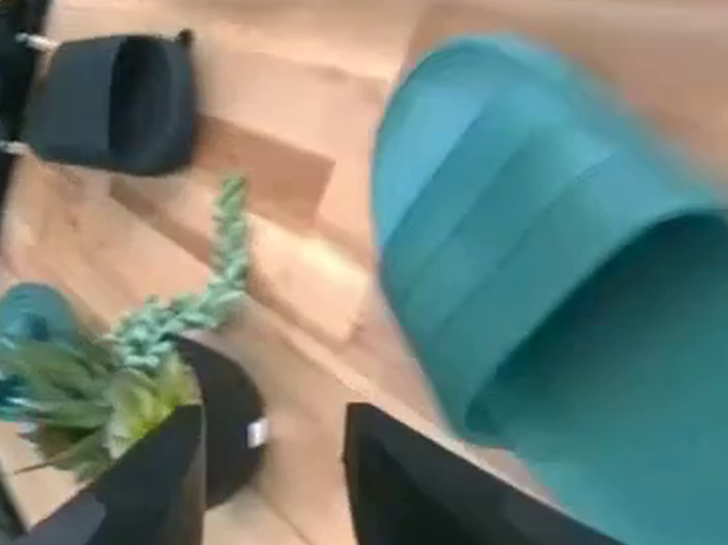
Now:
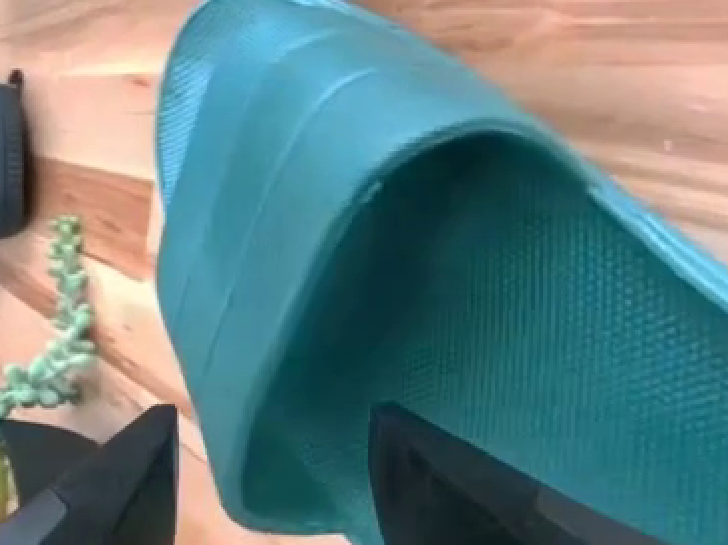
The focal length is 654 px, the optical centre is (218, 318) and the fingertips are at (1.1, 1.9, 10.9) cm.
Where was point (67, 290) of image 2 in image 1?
[228, 236]
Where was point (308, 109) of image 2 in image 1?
[572, 171]
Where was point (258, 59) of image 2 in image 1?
[520, 116]
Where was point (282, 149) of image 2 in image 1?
[546, 196]
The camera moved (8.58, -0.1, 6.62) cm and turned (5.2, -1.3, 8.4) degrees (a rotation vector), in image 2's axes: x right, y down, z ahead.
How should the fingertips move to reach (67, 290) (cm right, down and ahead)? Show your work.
Match in image 1: (228, 236)
Lens distortion: small
Without the rotation = (228, 236) rotated by (-5.2, 1.3, -8.4) degrees = (235, 294)
Disparity in x = 235 − 67 = 168 px
Pixels from centre = 235 − 218 = 17 px
Depth = (focal length × move right − pixels from centre × move ahead) ÷ disparity = (654 × 8.58 − 17 × 6.62) ÷ 168 = (5611.32 − 112.54) ÷ 168 = 5498.78 ÷ 168 = 32.7 cm
Right of the camera = (x − centre x) × depth ÷ focal length = (67 − 218) × 32.7 ÷ 654 = -7.6 cm
Down from the camera = (y − centre y) × depth ÷ focal length = (290 − 318) × 32.7 ÷ 654 = -1.4 cm
Offset = (right, down, depth) − fingertips = (-7.6, -1.4, 32.7) − (1.1, 1.9, 10.9) = (-8.7, -3.3, 21.8) cm
Between the fingers? no
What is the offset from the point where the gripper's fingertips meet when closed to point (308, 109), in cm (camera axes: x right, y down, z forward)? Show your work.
Match in image 1: (572, 171)
Lens distortion: small
Without the rotation = (572, 171) rotated by (-5.2, 1.3, -8.4) degrees = (563, 180)
Disparity in x = 563 − 308 = 255 px
Pixels from centre = 563 − 218 = 345 px
Depth = (focal length × move right − pixels from centre × move ahead) ÷ disparity = (654 × 8.58 − 345 × 6.62) ÷ 255 = (5611.32 − 2283.9) ÷ 255 = 3327.42 ÷ 255 = 13.0 cm
Right of the camera = (x − centre x) × depth ÷ focal length = (308 − 218) × 13.0 ÷ 654 = 1.8 cm
Down from the camera = (y − centre y) × depth ÷ focal length = (109 − 318) × 13.0 ÷ 654 = -4.2 cm
Offset = (right, down, depth) − fingertips = (1.8, -4.2, 13.0) − (1.1, 1.9, 10.9) = (0.7, -6.1, 2.1) cm
Between the fingers? no
